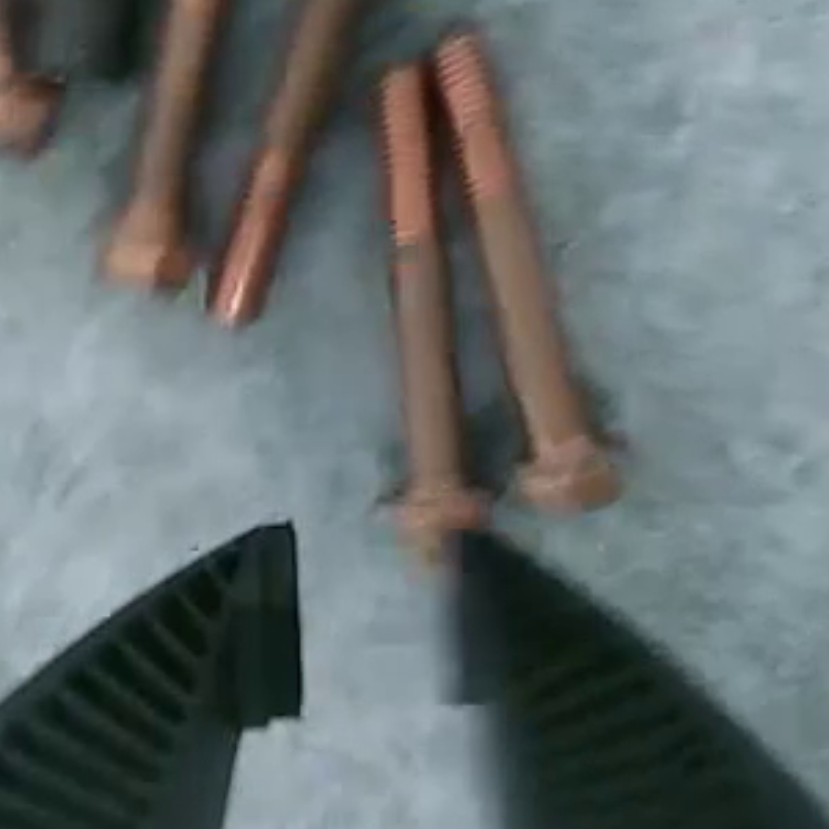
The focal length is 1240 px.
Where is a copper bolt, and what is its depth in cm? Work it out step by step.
Location: (568, 475)
Edges: (435, 58), (577, 507)
Span in the image = sqrt((577 - 435)^2 + (507 - 58)^2) = 471 px
True span ≈ 7.2 cm
Distance = focal length * true span / span in the image = 1240 * 7.2 / 471 = 19.0 cm
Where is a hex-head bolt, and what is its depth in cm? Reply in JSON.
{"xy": [439, 505], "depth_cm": 18.9}
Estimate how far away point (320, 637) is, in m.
0.21
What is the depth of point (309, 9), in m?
0.19
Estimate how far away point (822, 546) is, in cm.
19.6
